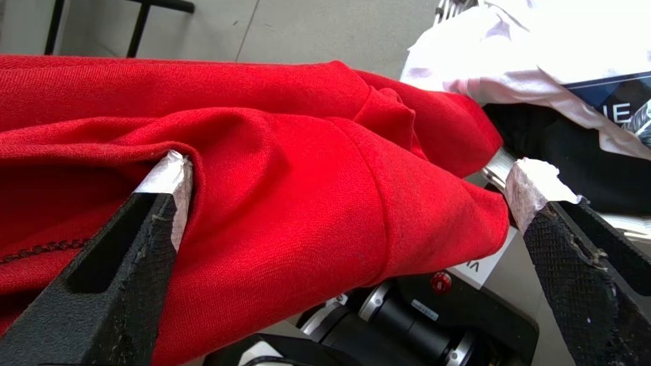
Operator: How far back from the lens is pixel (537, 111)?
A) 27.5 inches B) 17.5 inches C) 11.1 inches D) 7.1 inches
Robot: B
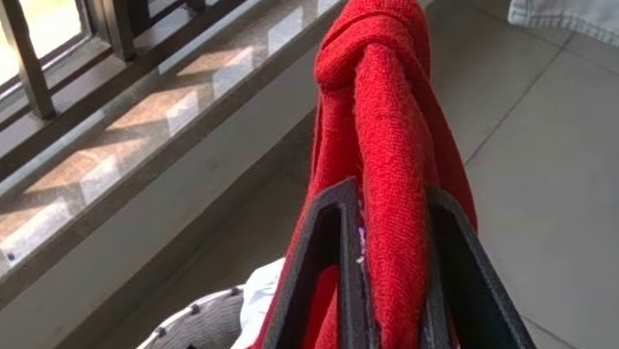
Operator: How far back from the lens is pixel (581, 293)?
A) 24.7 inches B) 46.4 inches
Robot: B
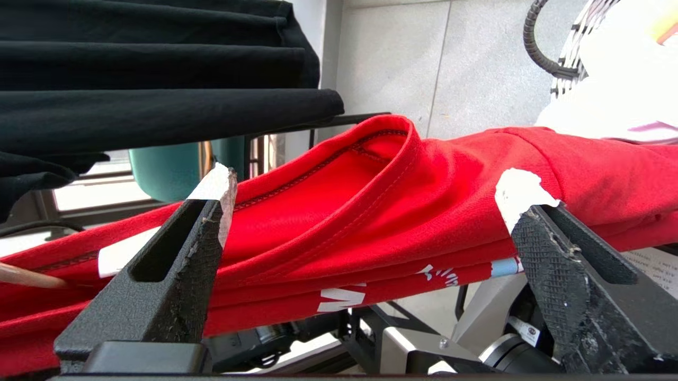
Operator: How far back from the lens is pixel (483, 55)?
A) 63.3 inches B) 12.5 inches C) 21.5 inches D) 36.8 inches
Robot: D
